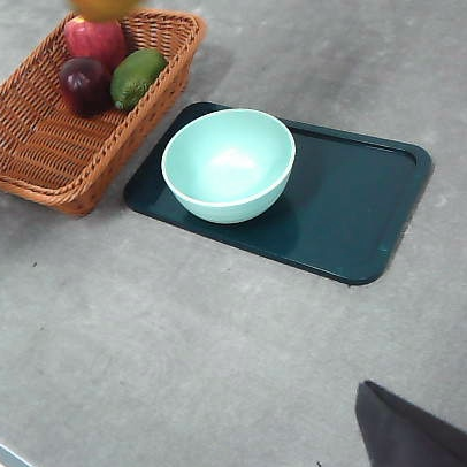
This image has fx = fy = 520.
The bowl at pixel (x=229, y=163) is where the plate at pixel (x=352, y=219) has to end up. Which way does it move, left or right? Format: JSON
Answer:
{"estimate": "left"}
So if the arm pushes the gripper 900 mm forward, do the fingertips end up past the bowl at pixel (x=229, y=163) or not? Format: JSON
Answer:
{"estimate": true}
